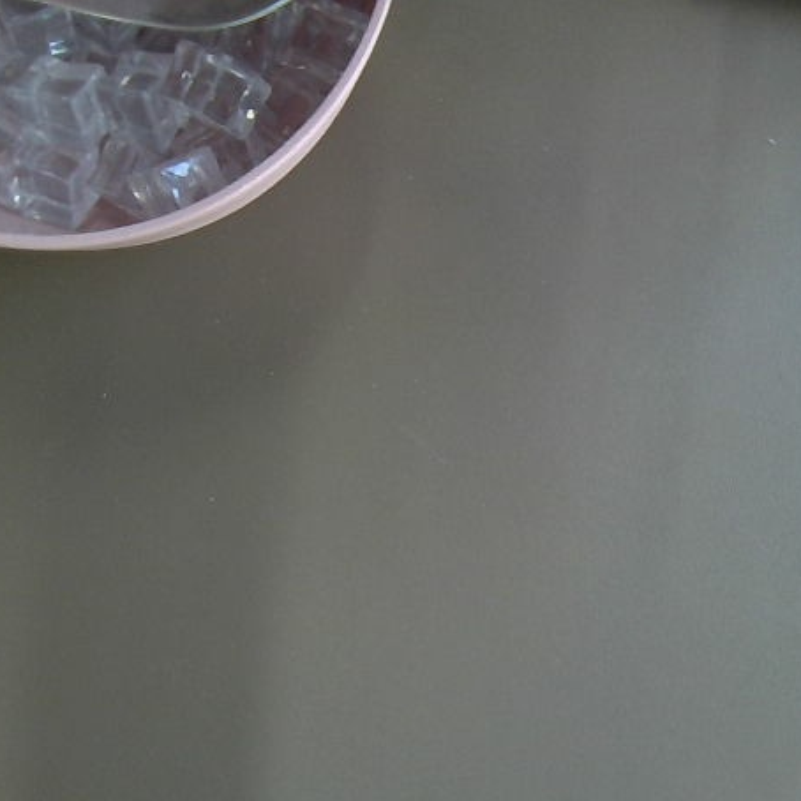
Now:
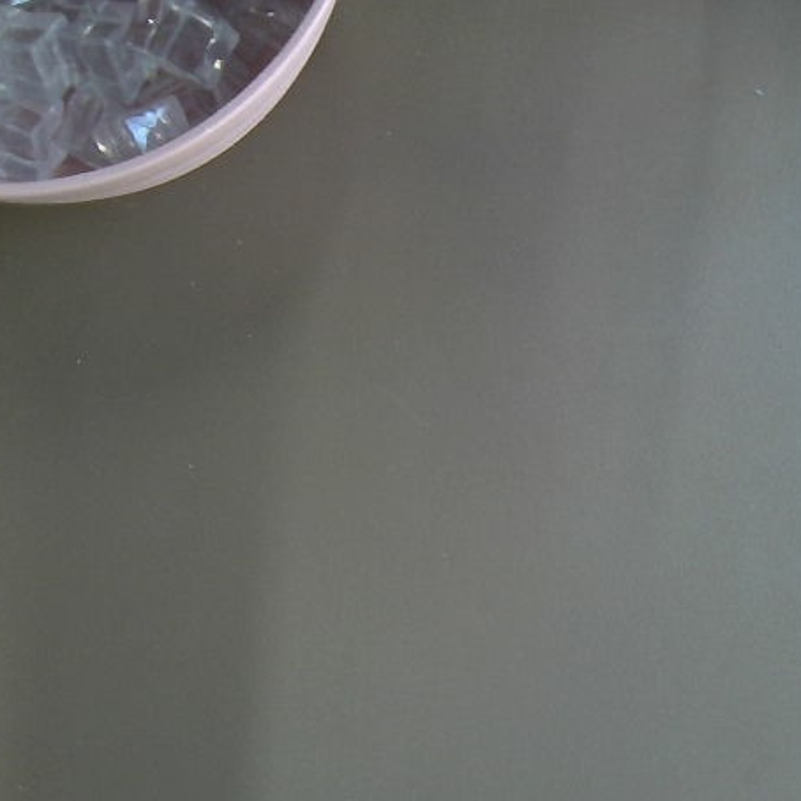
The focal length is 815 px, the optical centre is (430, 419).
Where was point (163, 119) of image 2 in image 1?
[196, 168]
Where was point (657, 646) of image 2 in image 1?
[666, 683]
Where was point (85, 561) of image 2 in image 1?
[106, 592]
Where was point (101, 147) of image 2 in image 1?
[136, 194]
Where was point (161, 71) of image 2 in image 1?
[194, 120]
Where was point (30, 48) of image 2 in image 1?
[70, 100]
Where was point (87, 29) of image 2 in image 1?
[124, 79]
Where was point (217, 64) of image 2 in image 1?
[250, 114]
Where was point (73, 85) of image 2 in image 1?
[108, 132]
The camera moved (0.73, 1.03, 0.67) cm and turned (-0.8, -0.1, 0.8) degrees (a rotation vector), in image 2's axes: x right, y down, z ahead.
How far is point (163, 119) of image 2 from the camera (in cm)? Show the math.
Same point in image 1: (196, 168)
Lens distortion: small
Corrected for the turn = (196, 168) rotated by (0.8, 0.1, -0.8) degrees = (193, 159)
Shift in y = 159 - 119 = 40 px
Pixels from centre = 159 - 419 = -260 px
Depth = (focal length * move down - pixels from centre * move ahead) / shift = (815 * 1.03 - (-260) * 0.67) / 40 = (839.45 - (-174.2)) / 40 = 1013.65 / 40 = 25.3 cm
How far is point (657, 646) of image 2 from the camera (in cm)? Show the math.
Same point in image 1: (666, 683)
Lens distortion: small
Corrected for the turn = (666, 683) rotated by (0.8, 0.1, -0.8) degrees = (670, 667)
Shift in y = 667 - 646 = 21 px
Pixels from centre = 667 - 419 = 248 px
Depth = (focal length * move down - pixels from centre * move ahead) / shift = (815 * 1.03 - 248 * 0.67) / 21 = (839.45 - 166.16) / 21 = 673.29 / 21 = 32.1 cm
